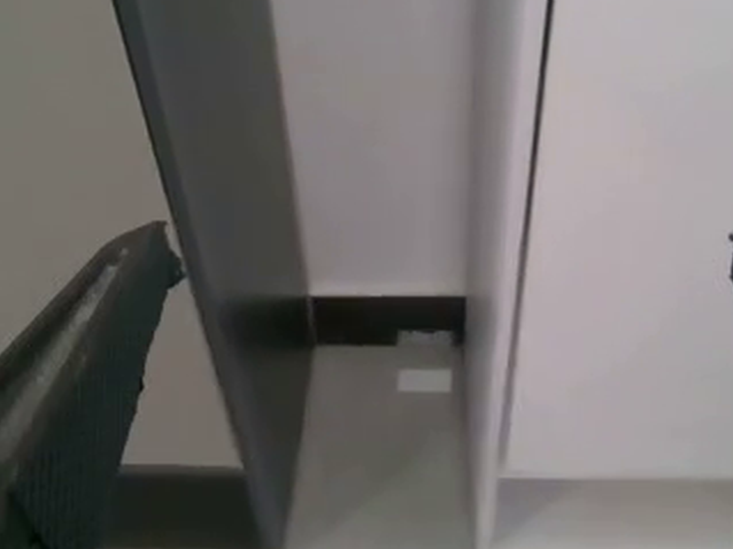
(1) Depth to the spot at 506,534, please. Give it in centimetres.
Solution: Looks like 59.2 centimetres.
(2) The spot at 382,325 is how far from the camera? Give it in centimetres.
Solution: 75.3 centimetres, roughly.
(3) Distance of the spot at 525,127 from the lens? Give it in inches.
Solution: Estimated at 13.2 inches.
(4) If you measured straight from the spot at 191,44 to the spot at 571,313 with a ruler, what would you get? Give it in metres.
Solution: Estimated: 0.243 metres.
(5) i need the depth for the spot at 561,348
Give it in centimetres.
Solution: That's 42.4 centimetres.
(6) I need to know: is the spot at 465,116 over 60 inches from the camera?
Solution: No
